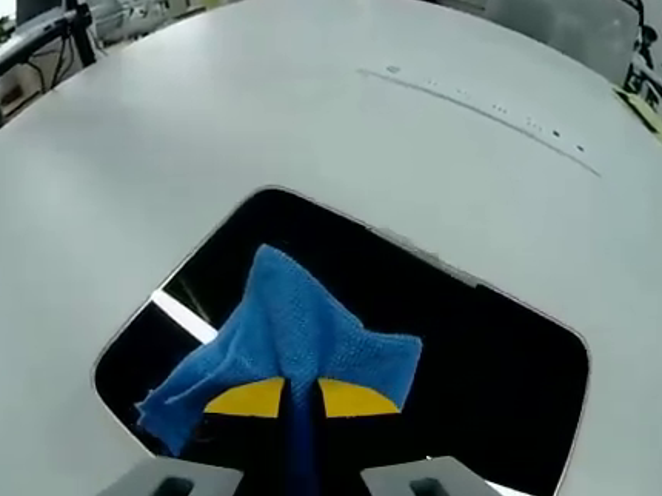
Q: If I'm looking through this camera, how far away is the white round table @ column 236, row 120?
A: About 27.2 cm
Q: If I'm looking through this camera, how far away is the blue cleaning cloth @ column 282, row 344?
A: About 12.2 cm
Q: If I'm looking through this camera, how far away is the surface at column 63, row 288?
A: About 16.1 cm
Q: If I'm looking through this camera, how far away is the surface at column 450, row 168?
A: About 24.7 cm
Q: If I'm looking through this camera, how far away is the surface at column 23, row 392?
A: About 11.5 cm
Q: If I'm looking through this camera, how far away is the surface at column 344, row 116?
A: About 28.1 cm
